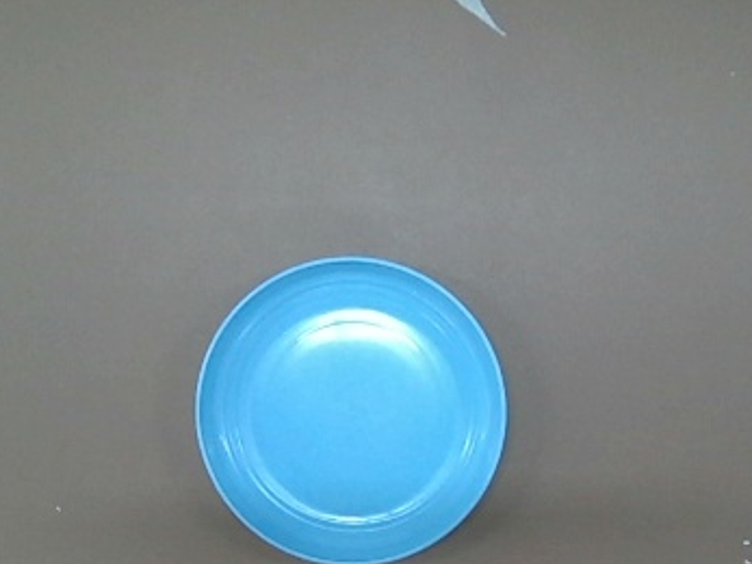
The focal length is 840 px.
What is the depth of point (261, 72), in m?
0.538
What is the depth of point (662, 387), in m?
0.552
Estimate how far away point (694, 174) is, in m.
0.539
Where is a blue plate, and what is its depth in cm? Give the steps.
Position in the image: (352, 408)
Opposite edges: (196, 412), (506, 412)
Span in the image = 506 - 196 = 310 px
Real span ≈ 19.7 cm
Distance from the camera = focal length · real span / span in the image = 840 · 19.7 / 310 = 53.4 cm
